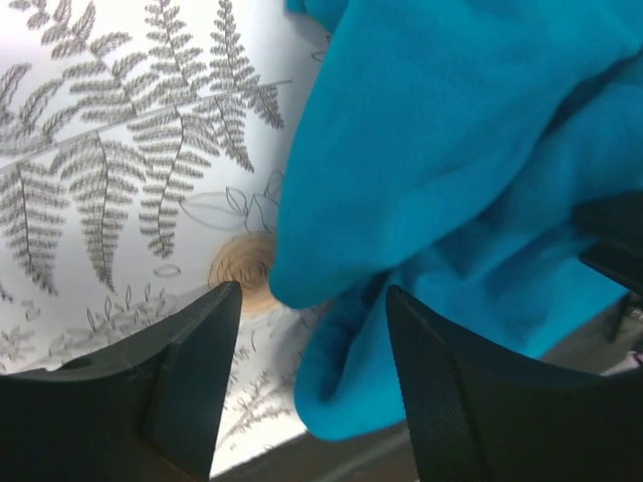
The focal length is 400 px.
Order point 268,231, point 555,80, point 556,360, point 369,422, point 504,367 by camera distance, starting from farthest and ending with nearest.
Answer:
point 556,360 → point 369,422 → point 268,231 → point 555,80 → point 504,367

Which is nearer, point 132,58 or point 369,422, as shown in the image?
point 132,58

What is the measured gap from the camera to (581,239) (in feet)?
0.479

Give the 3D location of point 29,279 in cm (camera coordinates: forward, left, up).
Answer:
(13.0, 9.5, -1.2)

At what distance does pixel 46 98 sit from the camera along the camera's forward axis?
11.1 cm

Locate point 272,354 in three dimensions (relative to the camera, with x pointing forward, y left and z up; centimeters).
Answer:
(19.0, 2.0, -5.3)

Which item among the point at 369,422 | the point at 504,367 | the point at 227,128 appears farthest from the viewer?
the point at 369,422

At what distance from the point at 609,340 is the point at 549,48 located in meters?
0.365

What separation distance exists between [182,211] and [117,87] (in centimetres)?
4.4

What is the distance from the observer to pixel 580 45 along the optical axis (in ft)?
0.303

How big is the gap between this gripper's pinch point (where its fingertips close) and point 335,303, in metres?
0.043

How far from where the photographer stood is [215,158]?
138 mm

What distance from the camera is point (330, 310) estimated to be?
186mm

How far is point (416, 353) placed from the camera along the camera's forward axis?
0.337ft

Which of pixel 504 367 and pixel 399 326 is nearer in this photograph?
pixel 504 367

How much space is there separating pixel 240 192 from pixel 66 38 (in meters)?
0.068

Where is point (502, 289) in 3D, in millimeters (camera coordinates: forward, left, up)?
(163, -79, -19)

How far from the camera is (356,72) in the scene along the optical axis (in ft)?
0.316

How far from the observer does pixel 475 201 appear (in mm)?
131

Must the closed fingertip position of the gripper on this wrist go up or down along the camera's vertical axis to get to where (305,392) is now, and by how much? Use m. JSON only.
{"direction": "down", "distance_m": 0.047}

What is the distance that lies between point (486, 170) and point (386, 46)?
57 mm

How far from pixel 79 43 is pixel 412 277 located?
137 millimetres

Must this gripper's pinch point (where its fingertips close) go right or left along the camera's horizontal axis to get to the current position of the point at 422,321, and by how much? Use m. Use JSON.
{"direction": "right", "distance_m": 0.030}

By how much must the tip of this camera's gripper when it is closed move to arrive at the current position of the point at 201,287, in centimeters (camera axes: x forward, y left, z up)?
(0.9, 4.4, 0.1)

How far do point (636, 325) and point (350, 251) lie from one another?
1.244 ft

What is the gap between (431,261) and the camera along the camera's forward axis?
0.160m

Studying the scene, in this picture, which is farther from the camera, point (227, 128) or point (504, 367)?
point (227, 128)
